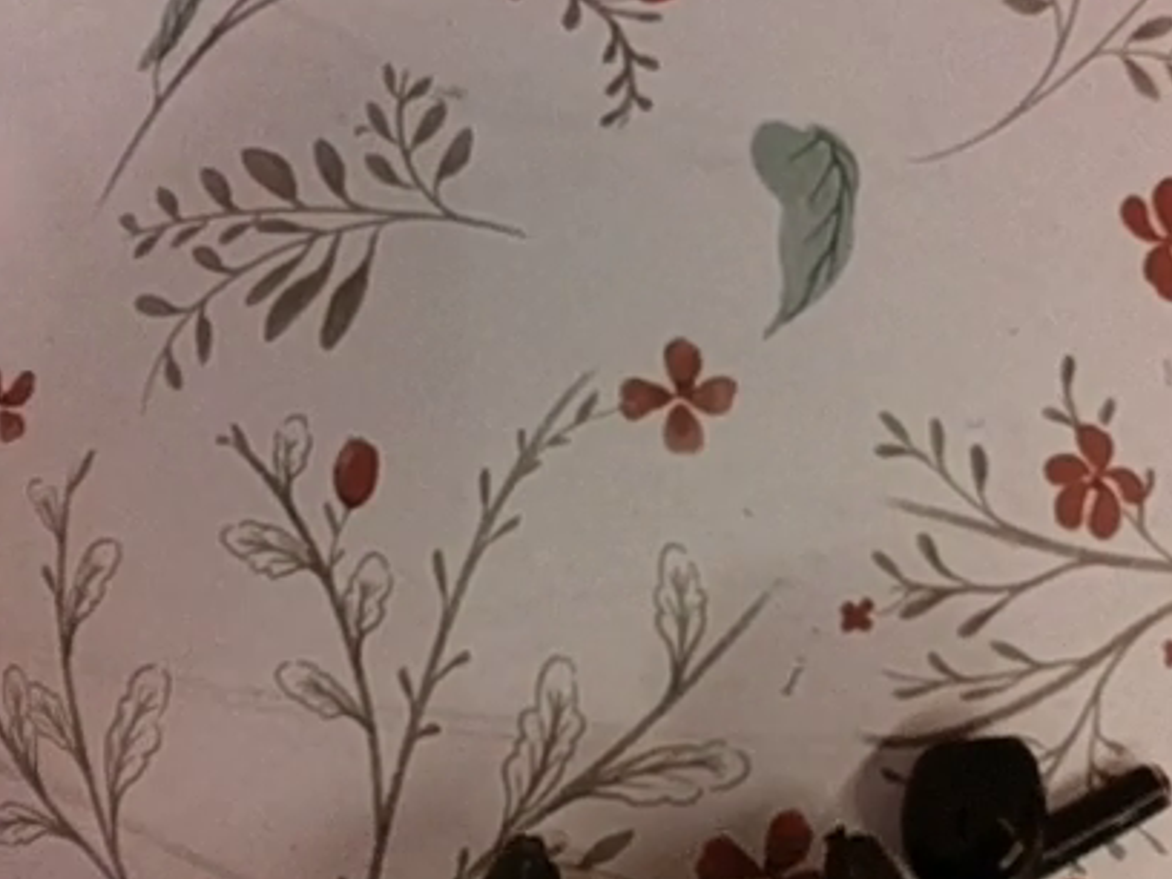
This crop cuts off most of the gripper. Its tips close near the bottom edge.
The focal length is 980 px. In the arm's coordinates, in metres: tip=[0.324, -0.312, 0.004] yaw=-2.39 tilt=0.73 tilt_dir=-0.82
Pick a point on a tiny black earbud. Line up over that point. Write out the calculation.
Tiny black earbud: pixel (980, 831)
Going straight down, the gripper lands at: (692, 869)
Error right in the picture ≈ 0.030 m
Error up in the picture ≈ 0.005 m
Picture right, in the arm's axes = (cos(yaw), sin(yaw)) = (cos(-2.39), sin(-2.39)) = (-0.731, -0.683)
Picture up, in the arm's axes = (-sin(yaw), cos(yaw)) = (0.683, -0.731)
Move = error right * picture right + error up * picture up = 0.030 * (-0.731, -0.683) + 0.005 * (0.683, -0.731) = (-0.019, -0.024) m
Target = tip + move = (0.324, -0.312) + (-0.019, -0.024) = (0.305, -0.336) m
Length of the move = sqrt((-0.019)^2 + (-0.024)^2) = 0.031 m
Lined up before the move (within 0.02 m)? 0.031 >= 0.02, so no
